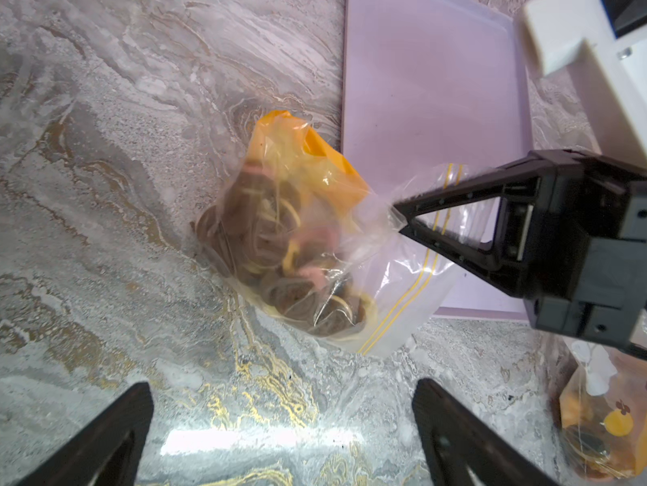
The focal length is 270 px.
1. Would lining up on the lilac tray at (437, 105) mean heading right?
Yes
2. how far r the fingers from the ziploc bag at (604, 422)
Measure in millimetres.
377 millimetres, roughly.
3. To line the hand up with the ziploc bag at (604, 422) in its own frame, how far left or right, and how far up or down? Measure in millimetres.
The gripper should go 314 millimetres to the right and 183 millimetres down.
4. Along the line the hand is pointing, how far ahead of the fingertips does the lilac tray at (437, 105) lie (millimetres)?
295 millimetres ahead.
